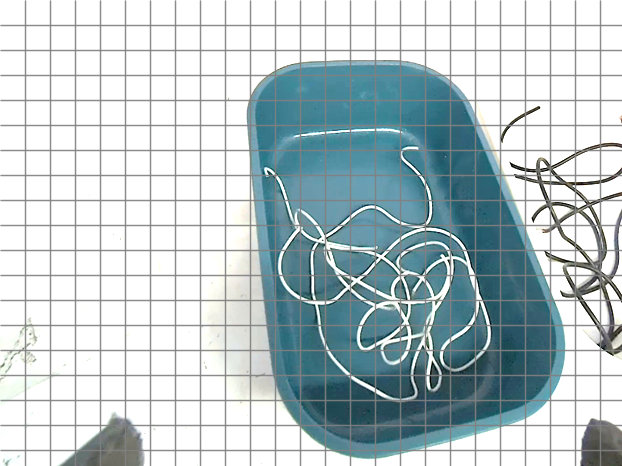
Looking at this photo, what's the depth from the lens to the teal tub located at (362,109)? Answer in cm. Maybe 35.2 centimetres.
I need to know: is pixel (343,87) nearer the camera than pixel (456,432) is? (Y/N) N
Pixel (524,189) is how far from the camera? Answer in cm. Close to 35.9 centimetres.
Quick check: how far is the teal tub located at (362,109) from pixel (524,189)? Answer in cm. 15.5 centimetres or so.
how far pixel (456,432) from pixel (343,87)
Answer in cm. Best guess: 23.4 centimetres.
